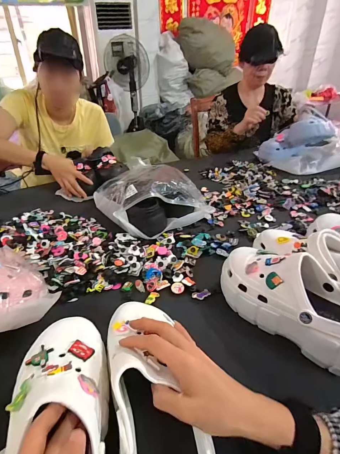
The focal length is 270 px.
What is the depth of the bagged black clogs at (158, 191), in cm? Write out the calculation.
Edge pixels: (108, 218), (193, 183)
Real size ~ 26.6 cm
Apparent size = sqrt((193 - 108)**2 + (218 - 183)**2) = 92 px
Depth = focal length * real size / apparent size = 270 * 26.6 / 92 = 78.1 cm
